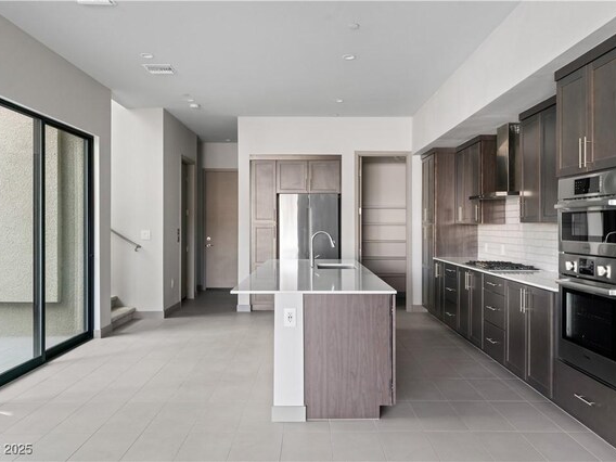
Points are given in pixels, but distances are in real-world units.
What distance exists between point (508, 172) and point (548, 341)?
193cm

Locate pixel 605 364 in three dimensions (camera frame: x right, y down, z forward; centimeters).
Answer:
(169, 76, 249)

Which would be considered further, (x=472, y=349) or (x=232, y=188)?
(x=232, y=188)

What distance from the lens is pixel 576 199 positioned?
2.81 m

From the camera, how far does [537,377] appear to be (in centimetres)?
330

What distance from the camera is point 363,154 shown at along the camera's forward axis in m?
6.79

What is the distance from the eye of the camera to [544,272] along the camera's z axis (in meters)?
4.07

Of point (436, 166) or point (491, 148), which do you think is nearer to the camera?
point (491, 148)

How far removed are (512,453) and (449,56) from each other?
3.43 m

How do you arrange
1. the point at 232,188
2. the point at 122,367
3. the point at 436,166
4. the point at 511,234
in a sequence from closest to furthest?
the point at 122,367, the point at 511,234, the point at 436,166, the point at 232,188

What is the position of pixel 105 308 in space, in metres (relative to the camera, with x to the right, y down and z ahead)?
(-2.41, 0.93, 5.36)

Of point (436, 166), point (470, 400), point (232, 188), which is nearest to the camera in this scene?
point (470, 400)

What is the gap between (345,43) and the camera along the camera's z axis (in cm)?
395

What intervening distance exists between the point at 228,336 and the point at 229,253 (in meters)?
3.73

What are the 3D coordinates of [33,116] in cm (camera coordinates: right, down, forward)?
(-249, -104, 408)

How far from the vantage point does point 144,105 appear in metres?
6.19

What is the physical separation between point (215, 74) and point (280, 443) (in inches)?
147

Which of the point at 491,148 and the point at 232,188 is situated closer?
the point at 491,148

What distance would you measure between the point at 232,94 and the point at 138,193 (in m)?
2.06

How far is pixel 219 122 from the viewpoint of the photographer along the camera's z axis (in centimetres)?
703

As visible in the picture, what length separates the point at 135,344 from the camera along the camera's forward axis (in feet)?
16.2

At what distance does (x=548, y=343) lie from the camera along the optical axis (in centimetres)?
313

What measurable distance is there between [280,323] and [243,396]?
82 cm
